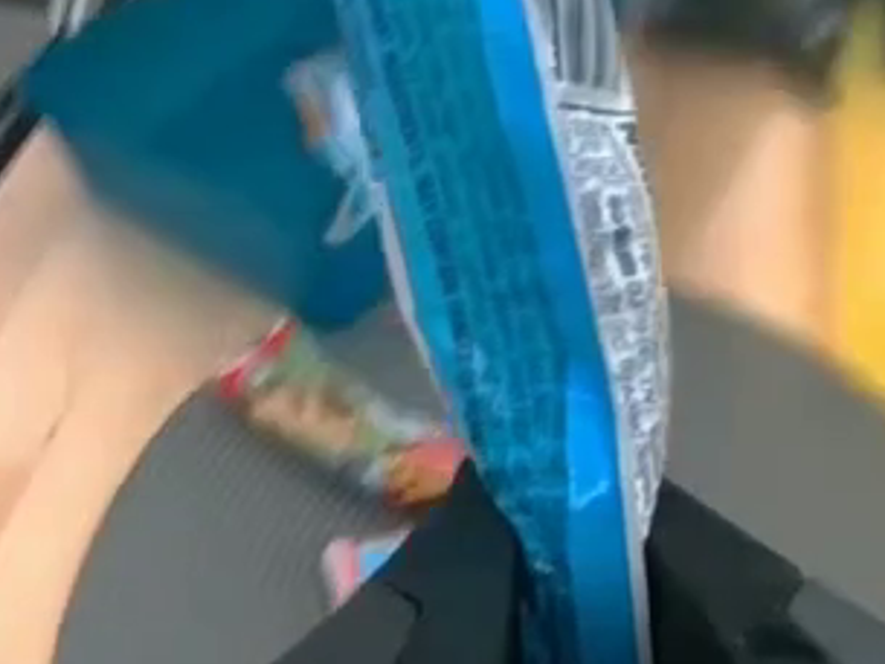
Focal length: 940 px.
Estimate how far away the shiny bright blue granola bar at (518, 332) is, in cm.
9.5
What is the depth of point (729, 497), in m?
0.39
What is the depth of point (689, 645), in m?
0.07
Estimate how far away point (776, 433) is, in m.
0.41
